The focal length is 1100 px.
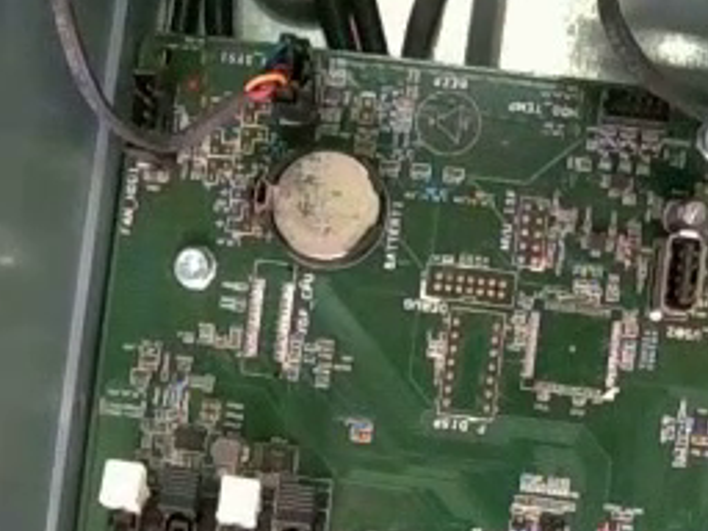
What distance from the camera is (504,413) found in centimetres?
20.2

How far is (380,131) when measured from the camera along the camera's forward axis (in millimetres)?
210

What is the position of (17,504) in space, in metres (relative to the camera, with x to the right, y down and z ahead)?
(-0.057, 0.041, 0.190)

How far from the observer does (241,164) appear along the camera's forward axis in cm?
21.2

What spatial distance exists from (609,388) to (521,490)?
2.5 centimetres

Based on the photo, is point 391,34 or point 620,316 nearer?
point 620,316

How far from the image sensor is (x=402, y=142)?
8.23 inches

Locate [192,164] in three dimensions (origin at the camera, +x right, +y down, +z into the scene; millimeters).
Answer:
(-30, -19, 213)

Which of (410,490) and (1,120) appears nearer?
(1,120)

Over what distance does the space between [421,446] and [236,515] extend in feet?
0.122

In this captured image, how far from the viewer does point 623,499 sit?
197 millimetres

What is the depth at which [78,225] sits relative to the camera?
8.02 inches

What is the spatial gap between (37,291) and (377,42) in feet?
0.271

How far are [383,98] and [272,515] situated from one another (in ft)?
0.263

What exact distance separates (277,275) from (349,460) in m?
0.037

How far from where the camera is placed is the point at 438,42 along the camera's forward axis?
0.736 feet

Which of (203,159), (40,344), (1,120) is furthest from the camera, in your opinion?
(203,159)

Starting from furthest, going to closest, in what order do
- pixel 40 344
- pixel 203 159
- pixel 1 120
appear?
1. pixel 203 159
2. pixel 40 344
3. pixel 1 120

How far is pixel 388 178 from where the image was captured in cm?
20.9

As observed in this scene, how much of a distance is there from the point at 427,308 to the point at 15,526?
8.2 centimetres

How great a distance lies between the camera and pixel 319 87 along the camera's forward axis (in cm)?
21.2

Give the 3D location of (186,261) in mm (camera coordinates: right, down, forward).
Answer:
(-31, 0, 210)

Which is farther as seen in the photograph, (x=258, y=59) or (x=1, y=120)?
(x=258, y=59)
